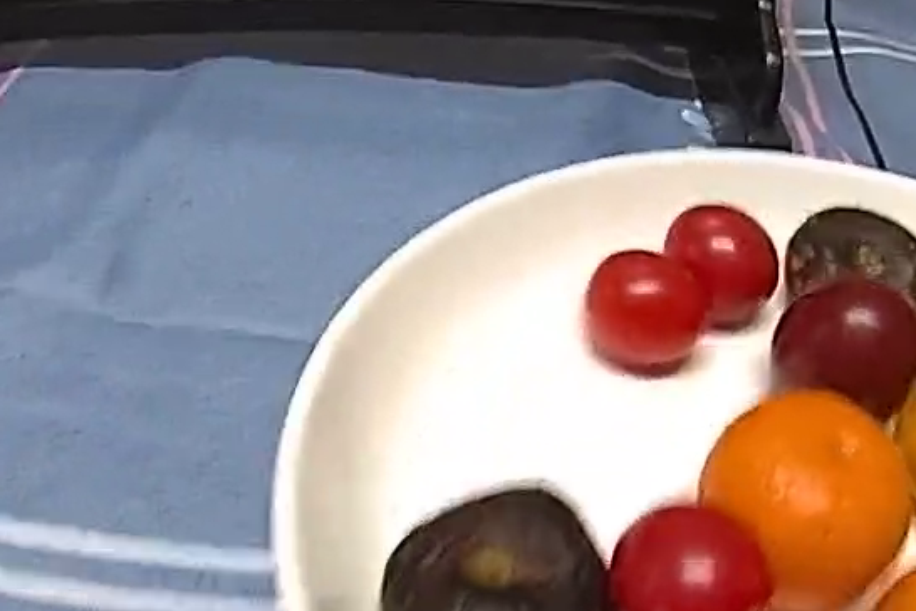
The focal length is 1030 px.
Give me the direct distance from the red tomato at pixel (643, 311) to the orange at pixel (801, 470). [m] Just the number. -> 0.07
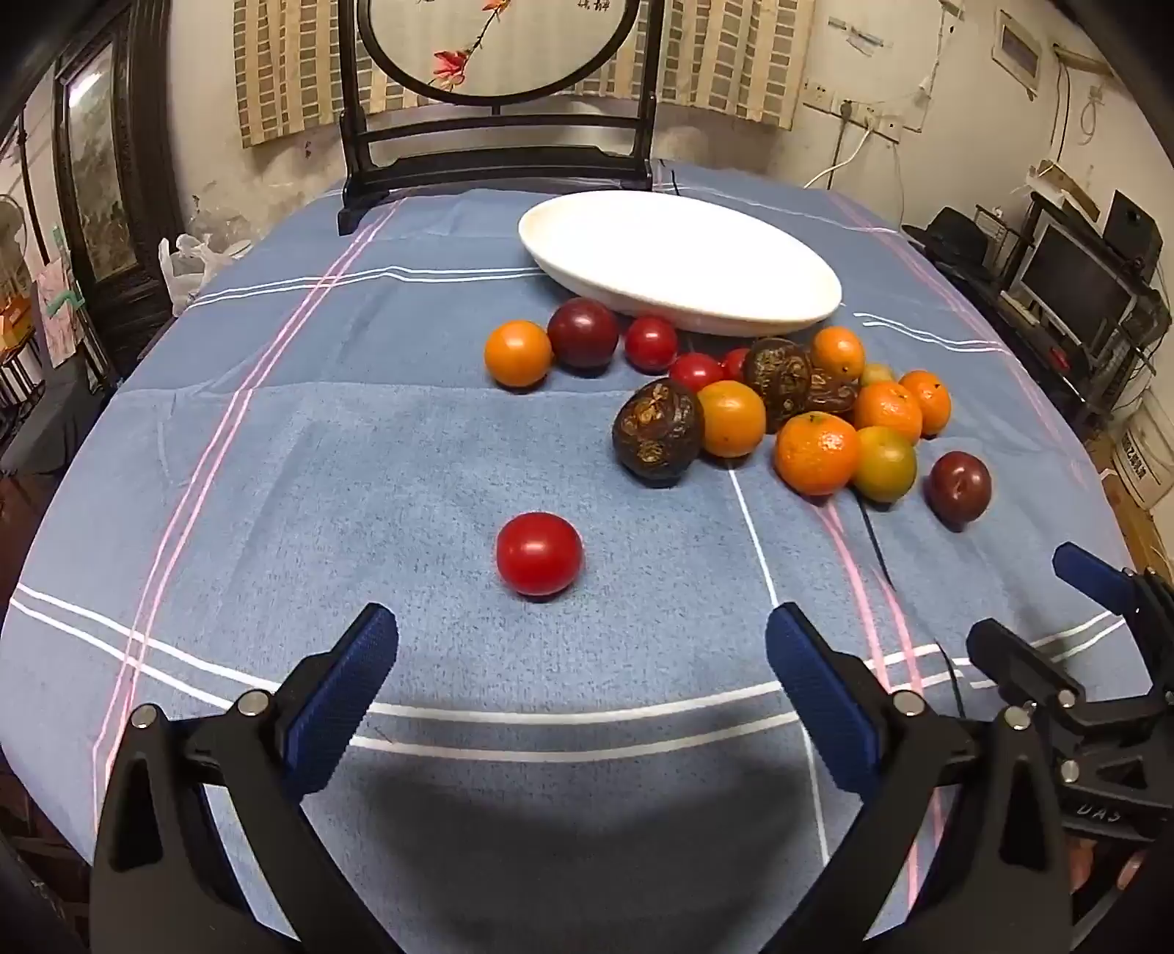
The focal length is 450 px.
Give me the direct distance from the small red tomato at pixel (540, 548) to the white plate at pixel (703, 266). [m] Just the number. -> 0.30
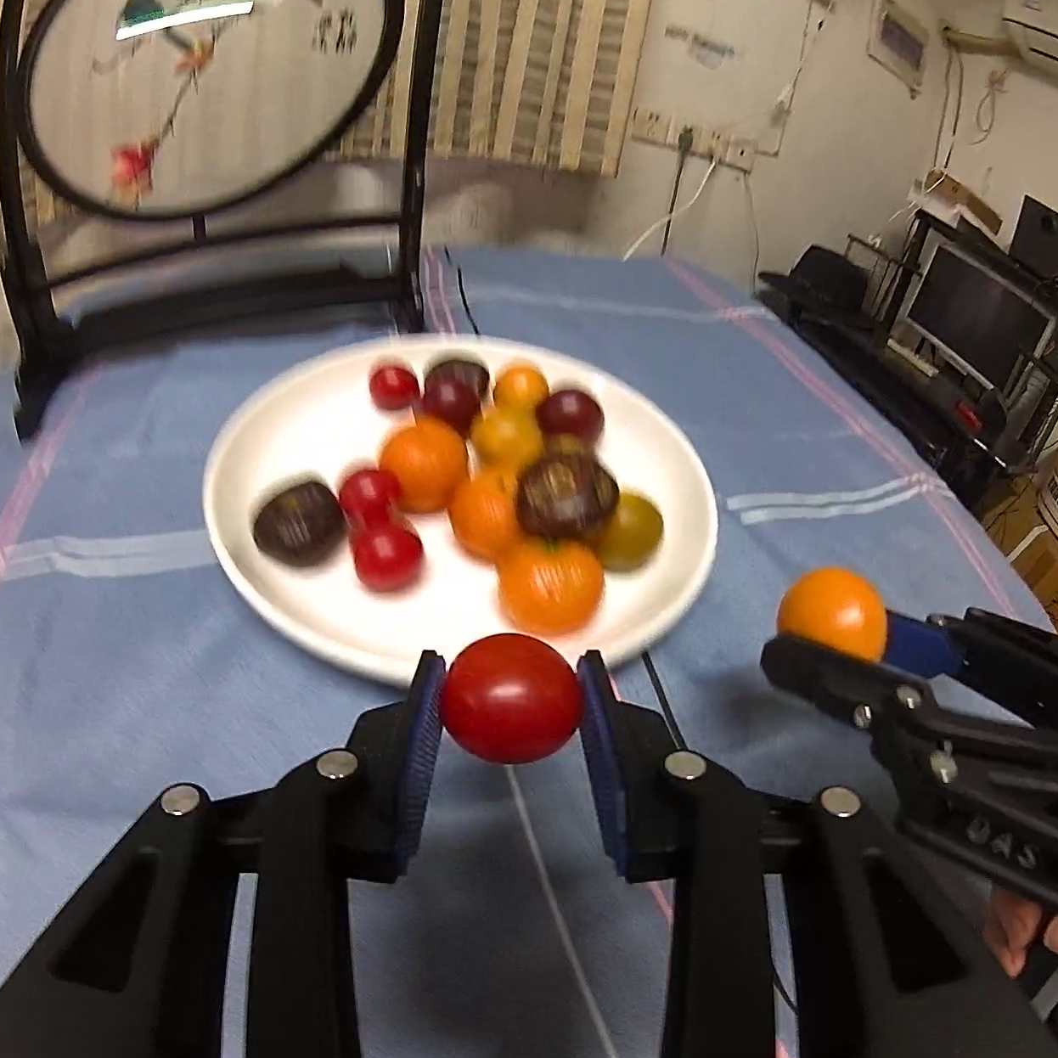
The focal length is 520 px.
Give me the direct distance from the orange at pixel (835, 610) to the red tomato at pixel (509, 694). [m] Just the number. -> 0.10
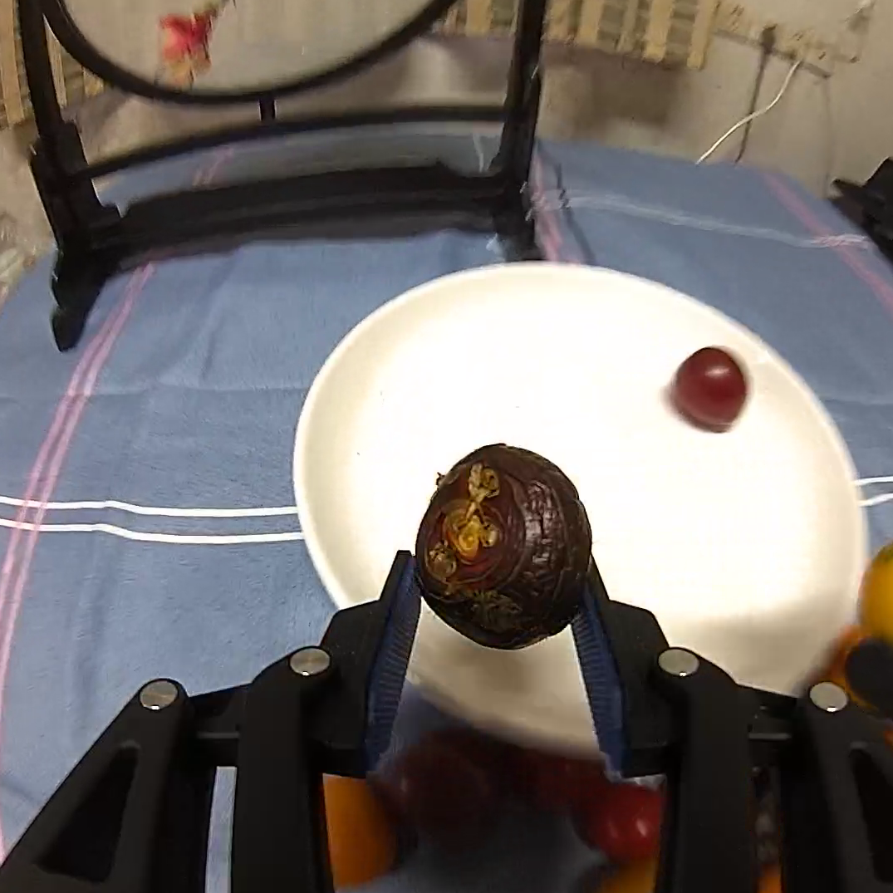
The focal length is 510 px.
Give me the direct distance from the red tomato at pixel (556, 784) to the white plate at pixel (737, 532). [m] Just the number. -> 0.14
